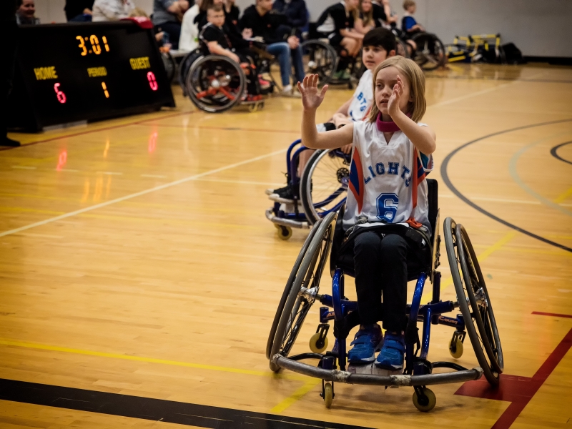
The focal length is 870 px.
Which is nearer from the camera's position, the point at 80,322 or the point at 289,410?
the point at 289,410

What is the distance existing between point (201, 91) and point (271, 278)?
20.7 feet

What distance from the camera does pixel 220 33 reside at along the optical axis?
970cm

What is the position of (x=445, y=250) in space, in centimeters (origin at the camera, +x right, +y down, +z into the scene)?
(82, 19, 450)

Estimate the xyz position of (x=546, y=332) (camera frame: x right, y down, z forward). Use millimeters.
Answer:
(998, 450, 3324)

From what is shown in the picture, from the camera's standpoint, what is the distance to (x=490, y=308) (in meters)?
2.86

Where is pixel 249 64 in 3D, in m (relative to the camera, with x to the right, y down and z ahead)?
(-0.42, -1.72, 9.96)

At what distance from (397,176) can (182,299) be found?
1.31 metres

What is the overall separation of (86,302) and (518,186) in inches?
142

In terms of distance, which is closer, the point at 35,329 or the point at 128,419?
the point at 128,419

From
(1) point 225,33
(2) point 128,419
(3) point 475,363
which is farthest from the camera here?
(1) point 225,33

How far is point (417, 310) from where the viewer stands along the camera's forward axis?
2.55 m

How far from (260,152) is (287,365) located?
4885mm

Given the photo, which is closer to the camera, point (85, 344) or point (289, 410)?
point (289, 410)

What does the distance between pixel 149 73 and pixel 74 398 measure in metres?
7.45

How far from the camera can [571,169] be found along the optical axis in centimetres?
687

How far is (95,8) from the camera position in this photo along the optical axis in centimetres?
1062

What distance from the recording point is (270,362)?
9.39 ft

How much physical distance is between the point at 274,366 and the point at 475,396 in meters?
0.65

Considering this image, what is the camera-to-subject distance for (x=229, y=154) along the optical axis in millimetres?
7395

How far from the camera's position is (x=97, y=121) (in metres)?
9.21

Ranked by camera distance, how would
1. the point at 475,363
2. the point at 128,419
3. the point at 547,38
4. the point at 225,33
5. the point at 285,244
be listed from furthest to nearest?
the point at 547,38 → the point at 225,33 → the point at 285,244 → the point at 475,363 → the point at 128,419

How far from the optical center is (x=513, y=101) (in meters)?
11.3
